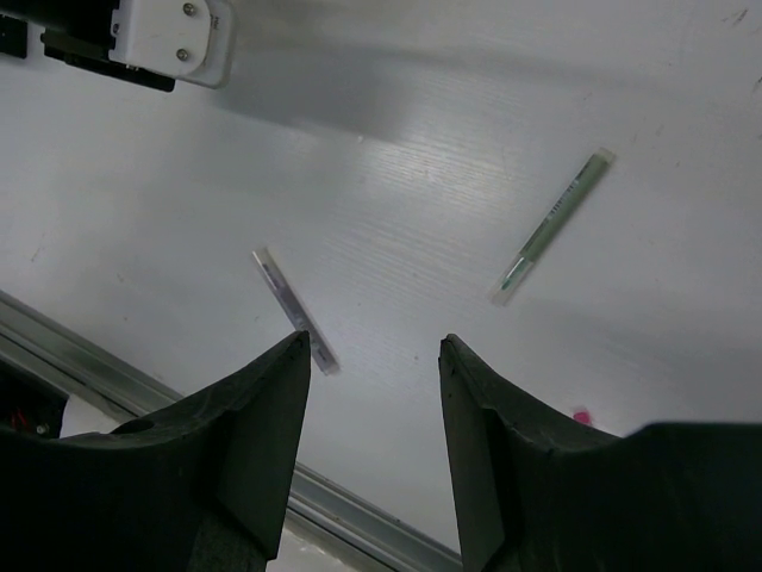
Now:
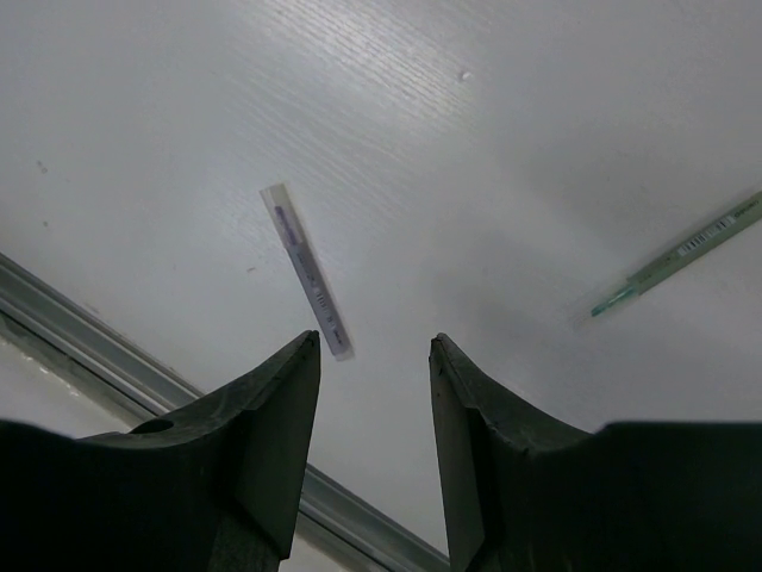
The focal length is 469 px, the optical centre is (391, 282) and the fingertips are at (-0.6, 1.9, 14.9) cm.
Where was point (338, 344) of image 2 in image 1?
[323, 360]
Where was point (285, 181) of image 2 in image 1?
[267, 245]
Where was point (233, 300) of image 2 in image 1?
[248, 345]
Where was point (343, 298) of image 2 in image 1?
[325, 323]
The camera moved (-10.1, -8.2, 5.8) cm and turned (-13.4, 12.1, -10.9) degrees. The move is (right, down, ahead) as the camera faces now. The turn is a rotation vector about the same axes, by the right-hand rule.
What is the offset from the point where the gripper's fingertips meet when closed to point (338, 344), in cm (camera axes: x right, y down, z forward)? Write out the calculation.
Same point in image 1: (323, 360)
Lens distortion: small
Without the rotation = (323, 360) rotated by (13.4, -12.1, 10.9) degrees = (214, 226)
Disparity in x = 214 − 338 = -124 px
Pixels from centre = 214 − 391 = -177 px
Depth = (focal length × move right − pixels from centre × move ahead) ÷ disparity = (469 × (-10.1) − (-177) × 5.8) ÷ (-124) = (-4736.9 − (-1026.6)) ÷ (-124) = -3710.3 ÷ (-124) = 29.9 cm
Right of the camera = (x − centre x) × depth ÷ focal length = (338 − 391) × 29.9 ÷ 469 = -3.4 cm
Down from the camera = (y − centre y) × depth ÷ focal length = (344 − 282) × 29.9 ÷ 469 = 4.0 cm
From the fingertips = (right, down, depth) − fingertips = (-3.4, 4.0, 29.9) − (-0.6, 1.9, 14.9) = (-2.8, 2.1, 15.0) cm
If I closed now, would that point be between the fingertips? no
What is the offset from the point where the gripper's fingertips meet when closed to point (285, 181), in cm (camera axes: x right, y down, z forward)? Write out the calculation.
Same point in image 1: (267, 245)
Lens distortion: small
Without the rotation = (267, 245) rotated by (13.4, -12.1, 10.9) degrees = (165, 85)
Disparity in x = 165 − 285 = -120 px
Pixels from centre = 165 − 391 = -226 px
Depth = (focal length × move right − pixels from centre × move ahead) ÷ disparity = (469 × (-10.1) − (-226) × 5.8) ÷ (-120) = (-4736.9 − (-1310.8)) ÷ (-120) = -3426.1 ÷ (-120) = 28.6 cm
Right of the camera = (x − centre x) × depth ÷ focal length = (285 − 391) × 28.6 ÷ 469 = -6.5 cm
Down from the camera = (y − centre y) × depth ÷ focal length = (181 − 282) × 28.6 ÷ 469 = -6.2 cm
From the fingertips = (right, down, depth) − fingertips = (-6.5, -6.2, 28.6) − (-0.6, 1.9, 14.9) = (-5.9, -8.1, 13.7) cm
If I closed now, would that point be between the fingertips? no
